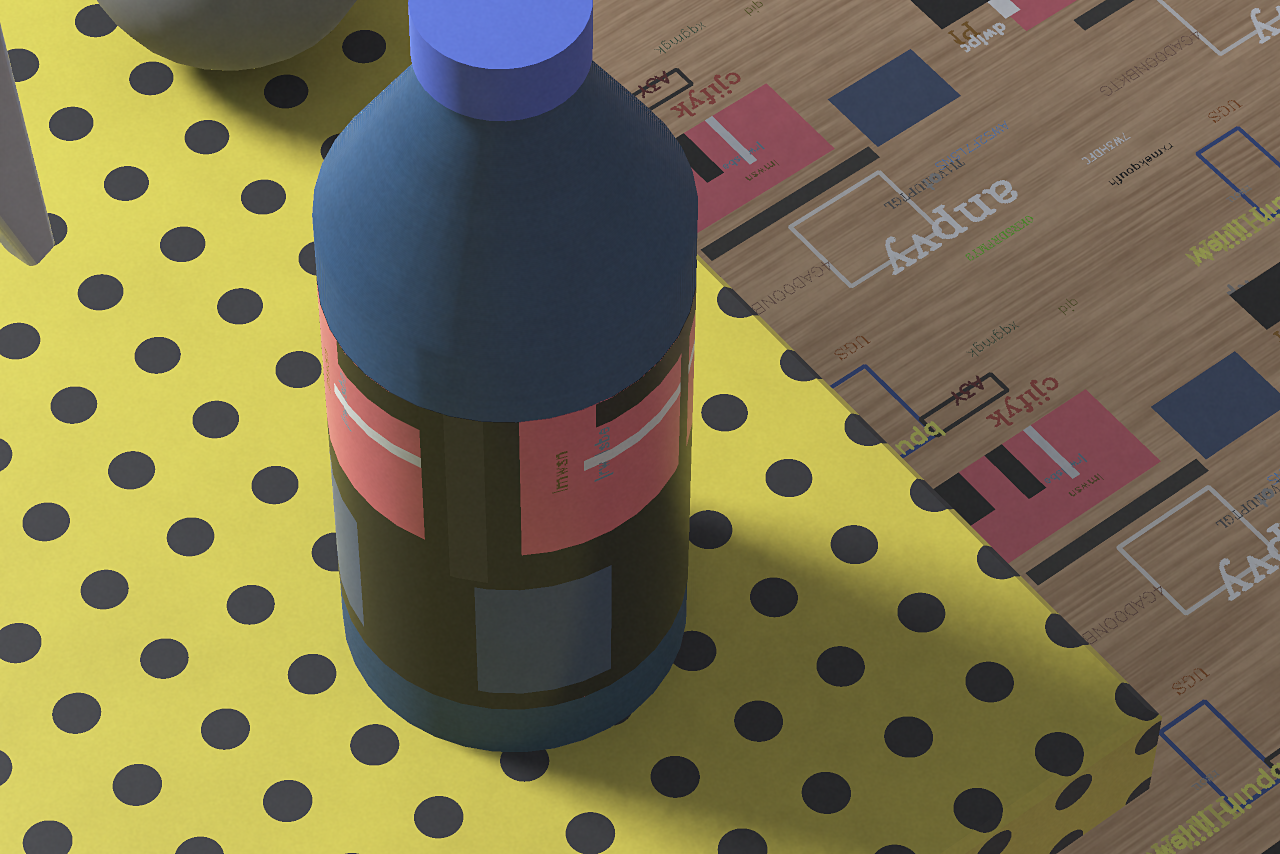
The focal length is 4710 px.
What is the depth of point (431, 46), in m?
0.758
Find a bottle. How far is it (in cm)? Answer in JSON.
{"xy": [509, 379], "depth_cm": 79.2}
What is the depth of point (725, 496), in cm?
92.2
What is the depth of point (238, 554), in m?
0.913
